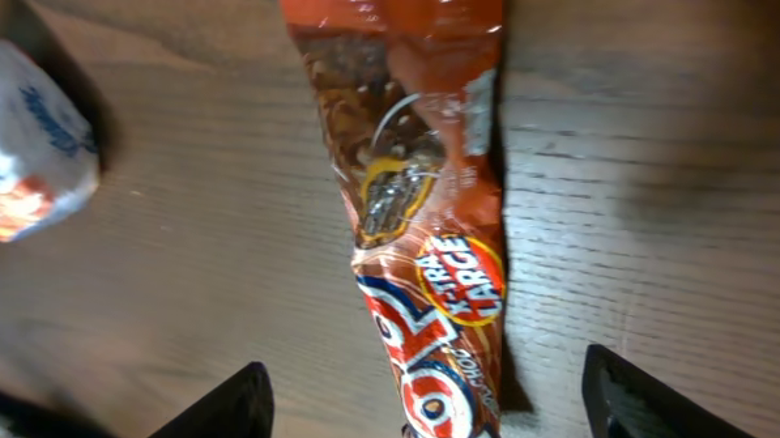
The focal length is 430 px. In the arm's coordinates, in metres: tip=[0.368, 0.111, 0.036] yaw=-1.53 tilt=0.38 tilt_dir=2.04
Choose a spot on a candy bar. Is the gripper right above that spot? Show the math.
Candy bar: at (418, 263)
Where the gripper would land: (451, 301)
Error right in the picture ≈ -0.009 m
Error up in the picture ≈ 0.013 m
Picture right, in the arm's axes = (cos(yaw), sin(yaw)) = (cos(-1.53), sin(-1.53)) = (0.041, -0.999)
Picture up, in the arm's axes = (-sin(yaw), cos(yaw)) = (0.999, 0.041)
Move = error right × picture right + error up × picture up = -0.009 × (0.041, -0.999) + 0.013 × (0.999, 0.041) = (0.013, 0.010) m
Target = tip + move = (0.368, 0.111) + (0.013, 0.010) = (0.381, 0.121) m
Distance to move = √(0.013² + 0.010²) = 0.016 m
Lined up (within 0.02 m)? 0.016 < 0.02, so yes
